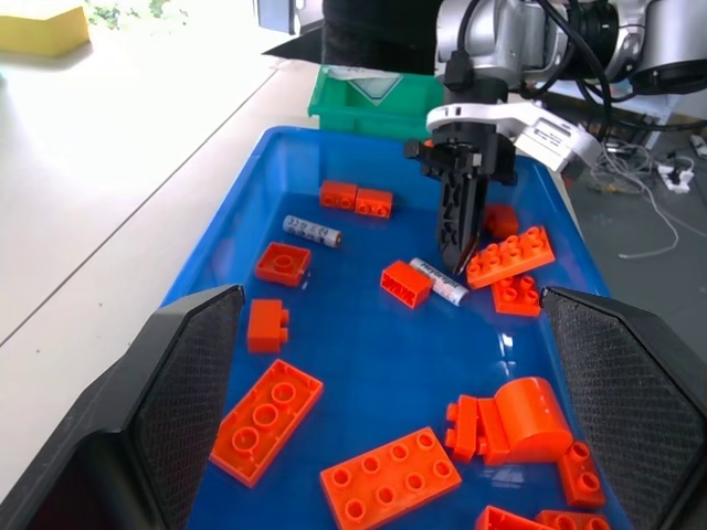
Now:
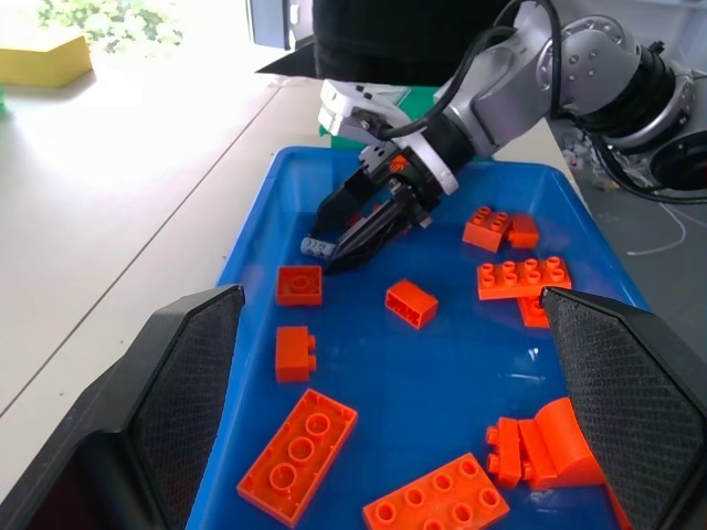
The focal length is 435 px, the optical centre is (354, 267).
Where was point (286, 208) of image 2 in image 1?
[271, 186]
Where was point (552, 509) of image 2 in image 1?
[505, 483]
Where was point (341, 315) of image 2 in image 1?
[317, 292]
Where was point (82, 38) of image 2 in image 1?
[80, 8]
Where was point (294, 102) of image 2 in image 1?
[288, 84]
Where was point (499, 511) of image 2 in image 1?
[451, 482]
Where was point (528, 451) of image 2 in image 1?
[485, 427]
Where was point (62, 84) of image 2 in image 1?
[57, 54]
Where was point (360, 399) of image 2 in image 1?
[328, 371]
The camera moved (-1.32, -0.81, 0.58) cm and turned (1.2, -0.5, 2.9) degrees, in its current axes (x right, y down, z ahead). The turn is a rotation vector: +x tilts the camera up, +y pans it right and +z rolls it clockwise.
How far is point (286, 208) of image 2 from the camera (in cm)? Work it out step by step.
Match in image 1: (271, 186)
Lens distortion: small
Corrected for the turn = (271, 186) rotated by (-1.2, 0.5, -2.9) degrees = (271, 200)
Parallax in x = 271 - 286 = -15 px
Pixels from centre = 271 - 354 = -83 px
Depth = (focal length × move right - pixels from centre × move ahead) / parallax = (435 × (-1.32) - (-83) × 0.58) / (-15) = (-574.2 - (-48.14)) / (-15) = -526.06 / (-15) = 35.1 cm
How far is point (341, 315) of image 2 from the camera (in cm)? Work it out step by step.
Match in image 1: (317, 292)
Lens distortion: small
Corrected for the turn = (317, 292) rotated by (-1.2, 0.5, -2.9) degrees = (322, 303)
Parallax in x = 322 - 341 = -19 px
Pixels from centre = 322 - 354 = -32 px
Depth = (focal length × move right - pixels from centre × move ahead) / parallax = (435 × (-1.32) - (-32) × 0.58) / (-19) = (-574.2 - (-18.56)) / (-19) = -555.64 / (-19) = 29.2 cm
